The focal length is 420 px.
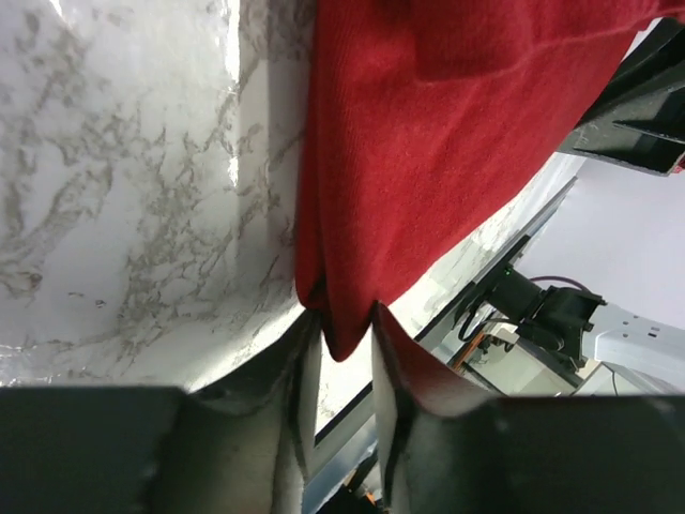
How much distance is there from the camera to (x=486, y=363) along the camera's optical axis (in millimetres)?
4650

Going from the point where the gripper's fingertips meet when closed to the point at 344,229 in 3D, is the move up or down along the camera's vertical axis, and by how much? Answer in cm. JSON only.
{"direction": "up", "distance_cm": 2.6}

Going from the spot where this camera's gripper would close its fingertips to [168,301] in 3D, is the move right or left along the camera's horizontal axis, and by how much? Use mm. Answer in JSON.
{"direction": "left", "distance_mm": 41}

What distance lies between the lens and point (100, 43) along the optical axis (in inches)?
2.16

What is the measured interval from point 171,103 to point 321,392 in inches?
9.23

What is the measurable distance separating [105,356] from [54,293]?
0.025m

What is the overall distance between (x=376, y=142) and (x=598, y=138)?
226 mm

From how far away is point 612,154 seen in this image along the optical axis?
27.2cm

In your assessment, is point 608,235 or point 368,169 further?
point 608,235

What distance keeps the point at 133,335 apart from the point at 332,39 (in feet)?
0.253

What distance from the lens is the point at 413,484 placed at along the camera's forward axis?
0.063m

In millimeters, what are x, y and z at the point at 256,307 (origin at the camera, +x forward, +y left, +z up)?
(133, 29, -16)

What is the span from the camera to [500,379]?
458.4 centimetres

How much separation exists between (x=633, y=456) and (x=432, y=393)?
0.044 m

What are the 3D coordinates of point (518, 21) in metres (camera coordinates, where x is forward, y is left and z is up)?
(0.076, -0.031, 0.044)

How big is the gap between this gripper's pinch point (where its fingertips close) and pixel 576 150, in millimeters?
208

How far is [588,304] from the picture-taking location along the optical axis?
21.33 inches

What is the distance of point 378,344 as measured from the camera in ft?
0.357

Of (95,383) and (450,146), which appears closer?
(95,383)

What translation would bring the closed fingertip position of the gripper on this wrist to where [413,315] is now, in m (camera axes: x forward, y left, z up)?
(0.200, -0.056, -0.029)

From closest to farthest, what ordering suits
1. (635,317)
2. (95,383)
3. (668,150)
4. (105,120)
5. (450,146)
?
(105,120) < (95,383) < (450,146) < (668,150) < (635,317)

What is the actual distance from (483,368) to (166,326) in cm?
493.9

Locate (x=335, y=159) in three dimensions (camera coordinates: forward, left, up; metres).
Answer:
(0.097, 0.003, 0.023)

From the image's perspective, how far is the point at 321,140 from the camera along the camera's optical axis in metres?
0.095

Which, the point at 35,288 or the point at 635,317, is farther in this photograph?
the point at 635,317

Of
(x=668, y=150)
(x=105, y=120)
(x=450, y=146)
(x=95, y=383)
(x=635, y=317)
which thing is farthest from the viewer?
(x=635, y=317)

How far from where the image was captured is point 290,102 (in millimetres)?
88
